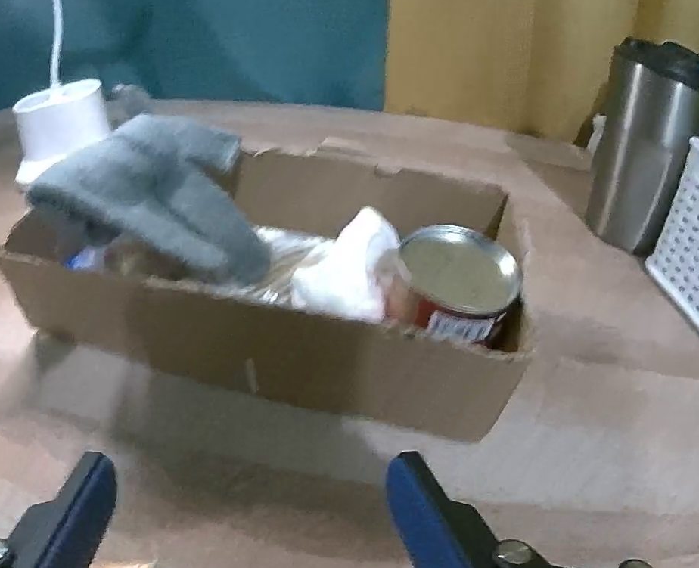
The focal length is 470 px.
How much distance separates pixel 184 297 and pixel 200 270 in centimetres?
1.6

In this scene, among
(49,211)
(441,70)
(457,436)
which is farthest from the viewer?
(441,70)

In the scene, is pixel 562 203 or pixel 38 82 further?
pixel 38 82

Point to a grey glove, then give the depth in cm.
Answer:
(152,194), 19.8 cm

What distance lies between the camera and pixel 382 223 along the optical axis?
25.5cm

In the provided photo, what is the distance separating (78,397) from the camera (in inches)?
7.93

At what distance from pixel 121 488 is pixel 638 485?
0.253m

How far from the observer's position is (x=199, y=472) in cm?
18.2

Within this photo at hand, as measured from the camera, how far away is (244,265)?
216mm

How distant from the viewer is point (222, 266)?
188 millimetres

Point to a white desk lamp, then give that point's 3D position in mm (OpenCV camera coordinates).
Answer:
(61,130), at (-262, -155, 363)

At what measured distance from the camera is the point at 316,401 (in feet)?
0.678

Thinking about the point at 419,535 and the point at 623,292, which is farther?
the point at 623,292

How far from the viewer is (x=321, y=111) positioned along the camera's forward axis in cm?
51.2

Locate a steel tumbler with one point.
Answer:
(647, 141)

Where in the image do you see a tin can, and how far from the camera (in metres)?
(458, 285), 0.187 metres

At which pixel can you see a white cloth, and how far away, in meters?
(352, 274), 0.214 meters

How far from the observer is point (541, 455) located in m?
0.203

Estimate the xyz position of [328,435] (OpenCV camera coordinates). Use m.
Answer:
(-0.008, 0.068, 0.203)

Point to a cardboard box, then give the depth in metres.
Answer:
(318, 361), 0.183 metres

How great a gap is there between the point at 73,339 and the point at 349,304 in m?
0.154

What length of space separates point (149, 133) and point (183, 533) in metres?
0.189

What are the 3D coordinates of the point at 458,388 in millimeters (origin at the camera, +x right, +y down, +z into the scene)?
(44, 40, 177)
